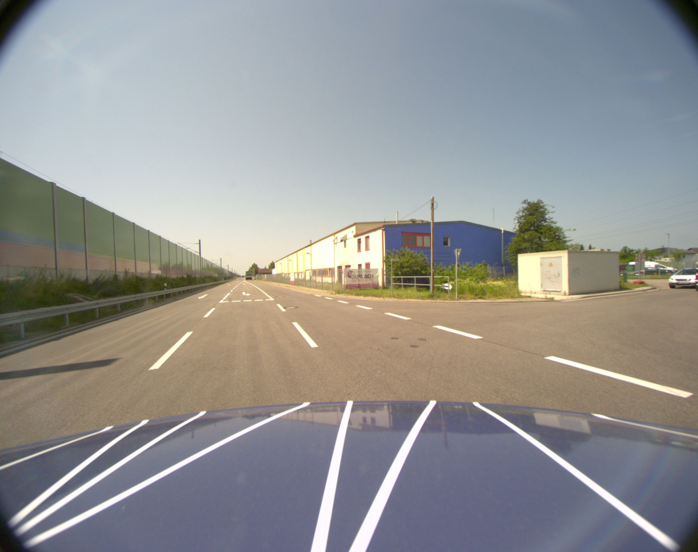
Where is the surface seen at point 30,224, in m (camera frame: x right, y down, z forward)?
(-15.15, -2.57, 11.60)

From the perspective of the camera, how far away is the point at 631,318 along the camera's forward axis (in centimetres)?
934

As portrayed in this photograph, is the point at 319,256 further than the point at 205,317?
Yes

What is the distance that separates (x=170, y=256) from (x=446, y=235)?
35583 millimetres

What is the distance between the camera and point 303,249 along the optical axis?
200 ft

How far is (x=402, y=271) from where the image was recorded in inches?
895

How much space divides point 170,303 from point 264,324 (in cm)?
1393

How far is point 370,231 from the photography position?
27.7m

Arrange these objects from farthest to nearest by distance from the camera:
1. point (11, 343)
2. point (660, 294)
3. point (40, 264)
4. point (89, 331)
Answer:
point (660, 294) → point (40, 264) → point (89, 331) → point (11, 343)

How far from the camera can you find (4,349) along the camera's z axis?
261 inches

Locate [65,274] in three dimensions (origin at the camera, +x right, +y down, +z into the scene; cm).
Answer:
(-1585, -21, 1362)

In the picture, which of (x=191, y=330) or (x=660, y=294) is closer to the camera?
(x=191, y=330)

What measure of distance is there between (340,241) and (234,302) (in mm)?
22833

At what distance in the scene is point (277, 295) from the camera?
885 inches

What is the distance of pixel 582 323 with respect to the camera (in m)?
8.66

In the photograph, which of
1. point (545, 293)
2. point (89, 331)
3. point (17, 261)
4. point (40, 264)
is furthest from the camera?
point (545, 293)

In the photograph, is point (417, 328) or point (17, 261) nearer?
point (417, 328)

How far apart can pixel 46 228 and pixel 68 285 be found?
3.58 metres

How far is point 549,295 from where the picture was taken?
1636 centimetres

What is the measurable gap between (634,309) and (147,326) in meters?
21.2

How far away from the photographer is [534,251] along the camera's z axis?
26.8 meters

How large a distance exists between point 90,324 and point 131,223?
53.5ft

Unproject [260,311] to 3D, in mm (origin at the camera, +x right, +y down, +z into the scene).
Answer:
(-4332, 1564, 11773)
